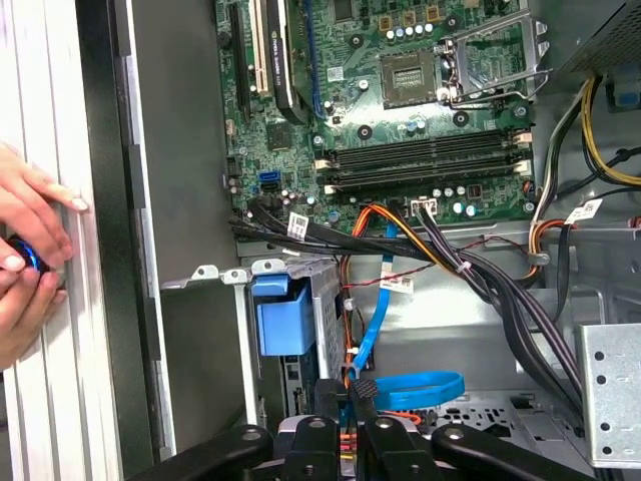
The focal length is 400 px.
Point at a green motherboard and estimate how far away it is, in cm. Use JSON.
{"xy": [342, 125], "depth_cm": 32.6}
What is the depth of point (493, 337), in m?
0.324
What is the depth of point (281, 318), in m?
0.195
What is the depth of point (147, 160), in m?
0.216
